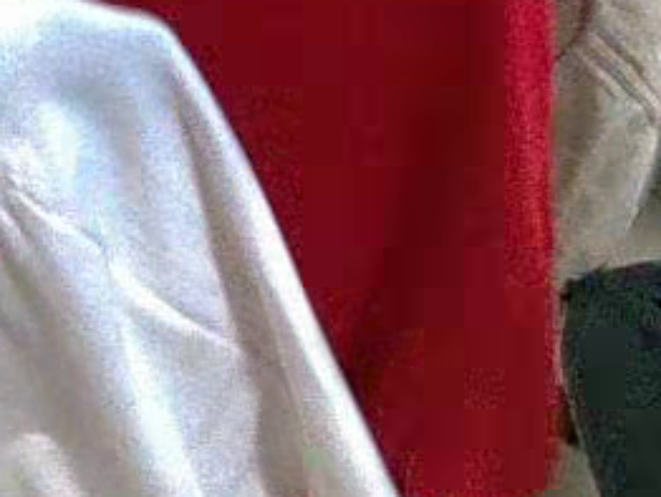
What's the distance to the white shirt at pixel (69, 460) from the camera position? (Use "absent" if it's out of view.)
About 32.0 cm
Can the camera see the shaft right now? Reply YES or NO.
NO
